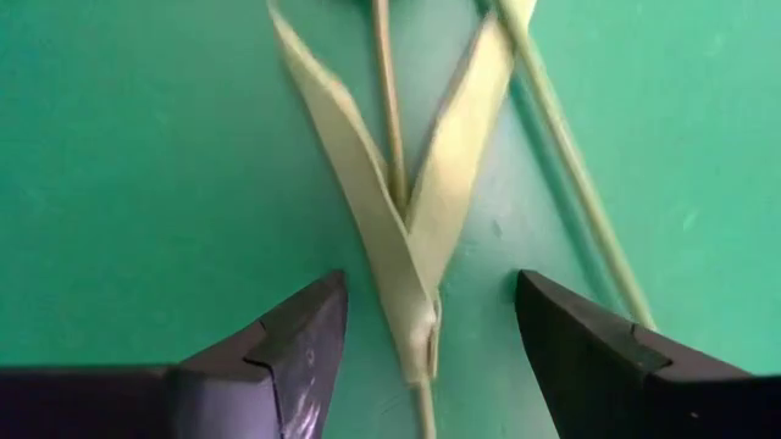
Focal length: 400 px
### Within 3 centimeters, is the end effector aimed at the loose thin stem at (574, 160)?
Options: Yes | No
No

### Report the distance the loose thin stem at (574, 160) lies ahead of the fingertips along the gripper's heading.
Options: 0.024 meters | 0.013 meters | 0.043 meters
0.013 meters

